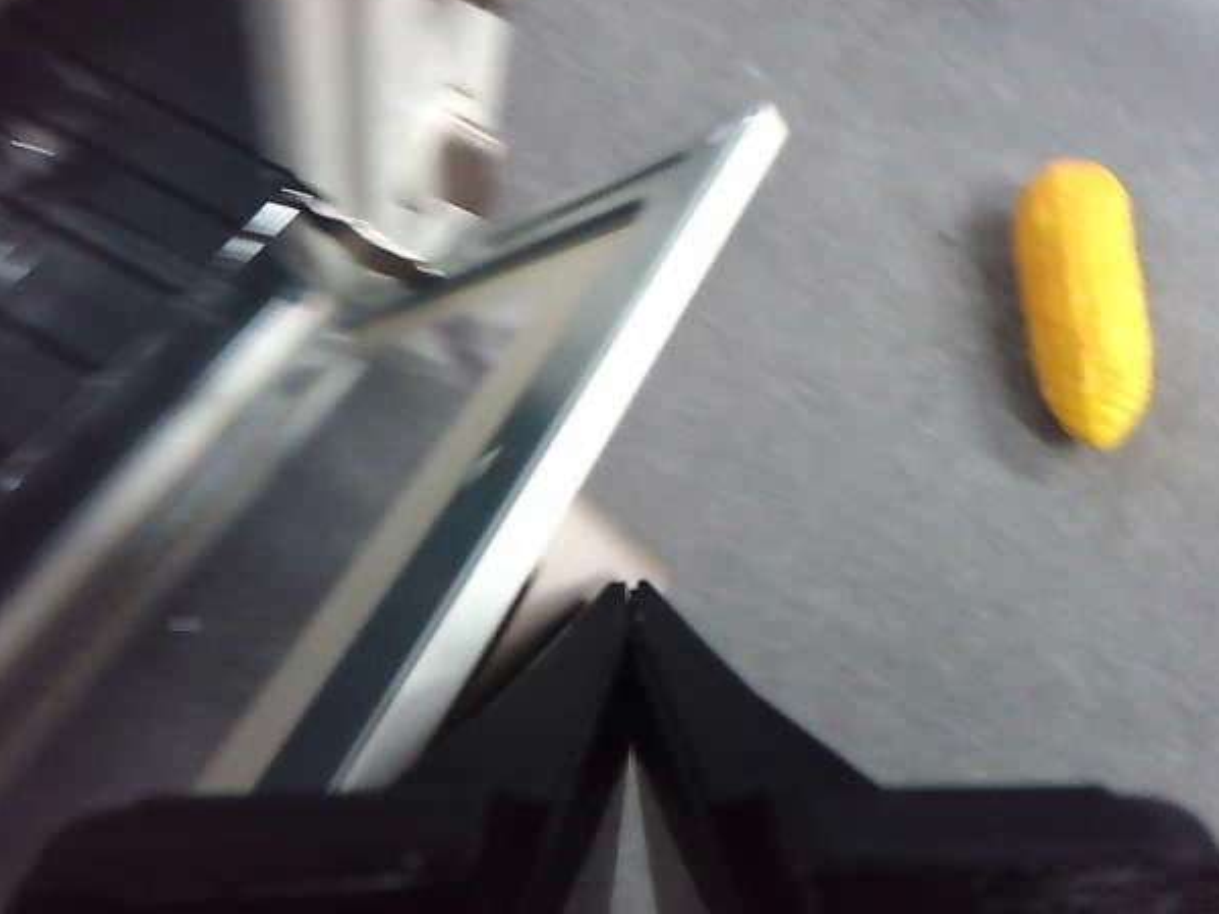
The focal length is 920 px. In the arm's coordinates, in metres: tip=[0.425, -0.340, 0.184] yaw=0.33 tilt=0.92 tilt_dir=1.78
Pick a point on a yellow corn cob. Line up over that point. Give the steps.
Yellow corn cob: pixel (1085, 298)
Spot straight below the gripper: (546, 837)
Gap right in the image ~ 0.197 m
Gap up in the image ~ 0.189 m
Image right, in the arm's axes = (cos(yaw), sin(yaw)) = (cos(0.33), sin(0.33)) = (0.946, 0.324)
Image up, in the arm's axes = (-sin(yaw), cos(yaw)) = (-0.324, 0.946)
Move = gap right * image right + gap up * image up = 0.197 * (0.946, 0.324) + 0.189 * (-0.324, 0.946) = (0.125, 0.243) m
New position = tip + move = (0.425, -0.340) + (0.125, 0.243) = (0.550, -0.097) m
Length of the move = sqrt(0.125**2 + 0.243**2) = 0.273 m
Lined up already (within 0.02 m)? 0.273 >= 0.02, so no
